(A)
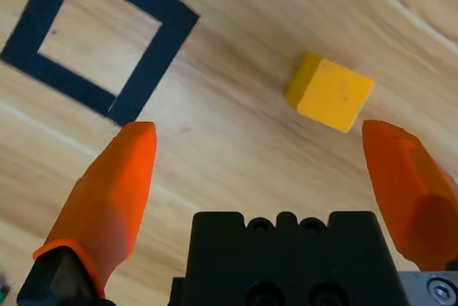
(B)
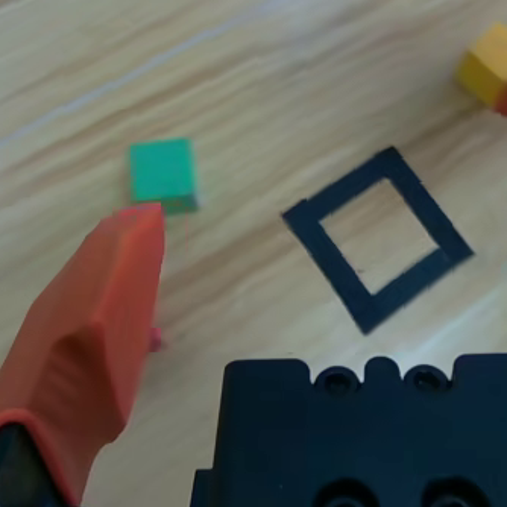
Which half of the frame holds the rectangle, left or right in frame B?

right

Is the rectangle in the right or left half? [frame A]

left

